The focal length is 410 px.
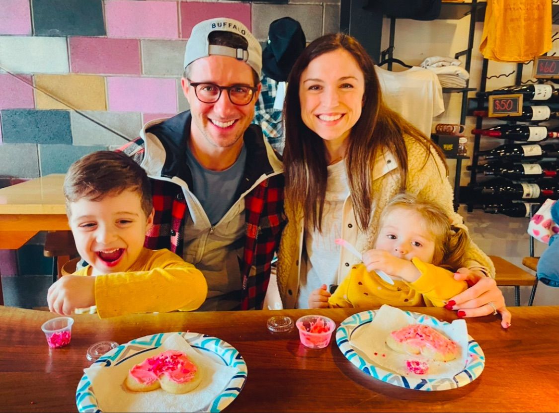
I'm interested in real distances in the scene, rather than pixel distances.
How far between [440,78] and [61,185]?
2.82 m

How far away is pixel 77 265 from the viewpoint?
5.16ft

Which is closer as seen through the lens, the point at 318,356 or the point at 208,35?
the point at 318,356

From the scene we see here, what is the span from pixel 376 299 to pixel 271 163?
2.27ft

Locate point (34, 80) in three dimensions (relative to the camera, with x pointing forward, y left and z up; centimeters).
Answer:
(313, 187, 96)

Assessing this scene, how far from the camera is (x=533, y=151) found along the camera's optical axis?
3193 millimetres

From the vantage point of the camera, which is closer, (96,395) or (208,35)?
(96,395)

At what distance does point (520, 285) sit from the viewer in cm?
296

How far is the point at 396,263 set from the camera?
4.23ft

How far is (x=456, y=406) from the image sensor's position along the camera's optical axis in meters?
0.81

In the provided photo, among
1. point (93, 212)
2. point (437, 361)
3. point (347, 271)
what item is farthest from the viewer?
point (347, 271)

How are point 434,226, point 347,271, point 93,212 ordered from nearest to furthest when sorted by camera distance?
point 93,212
point 434,226
point 347,271

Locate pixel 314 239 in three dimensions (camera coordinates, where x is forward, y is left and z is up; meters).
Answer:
(1.78, -0.15, -0.14)

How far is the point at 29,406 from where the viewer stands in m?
0.78

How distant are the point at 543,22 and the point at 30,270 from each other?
4372mm

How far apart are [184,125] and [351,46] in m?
0.74

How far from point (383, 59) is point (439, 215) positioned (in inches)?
85.0

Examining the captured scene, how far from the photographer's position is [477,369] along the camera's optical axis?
89 cm

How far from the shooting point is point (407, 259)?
4.62 feet

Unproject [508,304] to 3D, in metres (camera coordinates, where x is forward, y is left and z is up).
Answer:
(3.58, -1.99, -0.86)

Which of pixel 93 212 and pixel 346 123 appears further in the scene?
pixel 346 123

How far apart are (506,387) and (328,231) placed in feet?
3.18

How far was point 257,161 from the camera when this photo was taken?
1.71 meters
